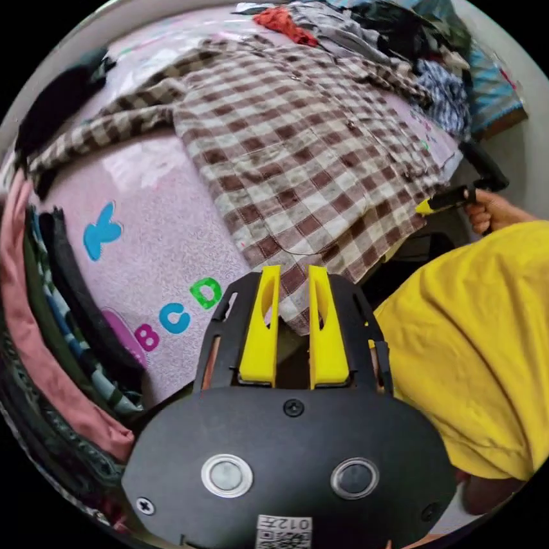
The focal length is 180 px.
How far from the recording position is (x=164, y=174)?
0.807 feet

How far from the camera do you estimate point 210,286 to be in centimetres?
25.0

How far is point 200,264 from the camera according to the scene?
249 millimetres

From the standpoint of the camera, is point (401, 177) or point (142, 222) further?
point (401, 177)

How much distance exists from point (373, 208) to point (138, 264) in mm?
401

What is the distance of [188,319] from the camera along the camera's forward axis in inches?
9.53

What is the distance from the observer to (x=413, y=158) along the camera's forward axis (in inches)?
13.52

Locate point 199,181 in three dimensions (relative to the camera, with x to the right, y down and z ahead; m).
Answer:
(-0.122, -0.148, 0.255)

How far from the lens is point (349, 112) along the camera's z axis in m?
0.310

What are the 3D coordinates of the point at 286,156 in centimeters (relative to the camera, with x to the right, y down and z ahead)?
(1.8, -20.5, 27.4)

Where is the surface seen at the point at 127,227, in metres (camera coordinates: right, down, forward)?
(-0.239, -0.073, 0.233)

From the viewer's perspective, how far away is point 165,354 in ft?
0.762

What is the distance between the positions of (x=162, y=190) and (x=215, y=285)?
0.180 m

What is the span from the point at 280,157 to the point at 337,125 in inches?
6.33

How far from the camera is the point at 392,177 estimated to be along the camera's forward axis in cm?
29.7

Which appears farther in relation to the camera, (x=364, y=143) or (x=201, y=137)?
(x=364, y=143)

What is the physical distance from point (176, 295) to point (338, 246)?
25.4cm

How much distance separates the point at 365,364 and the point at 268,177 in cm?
27.9

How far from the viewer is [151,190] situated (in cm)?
24.2

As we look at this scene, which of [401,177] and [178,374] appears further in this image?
[401,177]

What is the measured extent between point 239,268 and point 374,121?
19.95 inches
